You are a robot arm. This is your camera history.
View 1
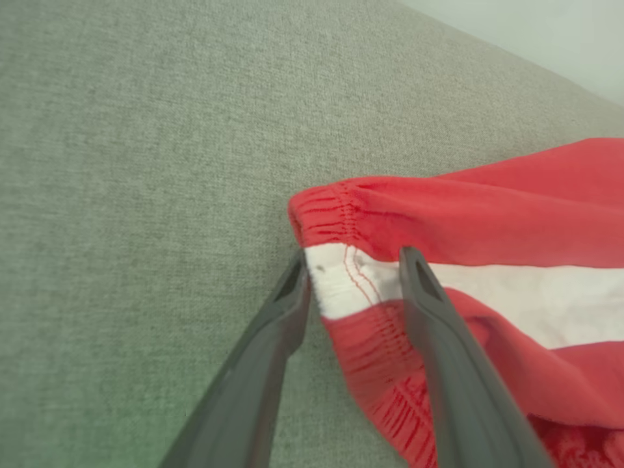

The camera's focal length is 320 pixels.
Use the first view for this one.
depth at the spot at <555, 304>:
13.4 cm.
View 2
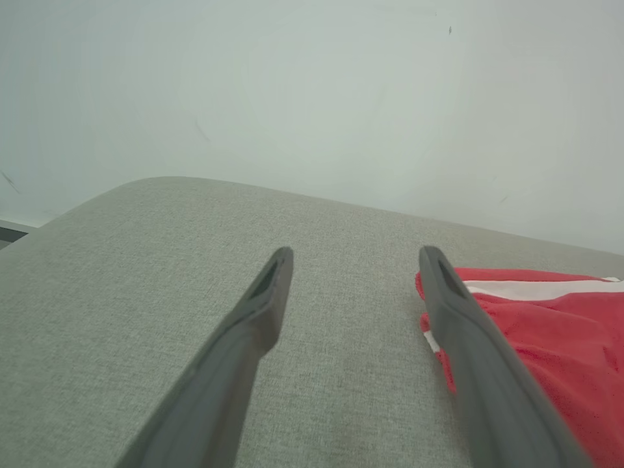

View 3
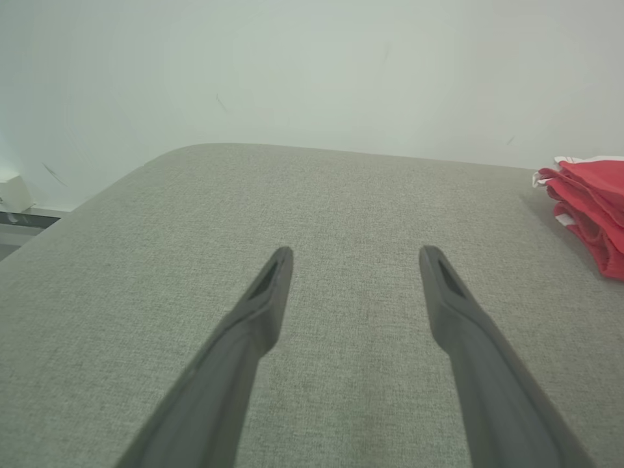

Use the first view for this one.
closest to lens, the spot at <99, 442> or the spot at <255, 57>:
The spot at <99, 442>.
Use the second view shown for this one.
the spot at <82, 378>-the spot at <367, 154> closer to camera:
The spot at <82, 378>.
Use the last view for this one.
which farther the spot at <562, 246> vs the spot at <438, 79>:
The spot at <438, 79>.
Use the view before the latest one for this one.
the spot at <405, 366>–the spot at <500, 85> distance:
49.0 cm.
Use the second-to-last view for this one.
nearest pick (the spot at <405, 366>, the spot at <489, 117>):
The spot at <405, 366>.
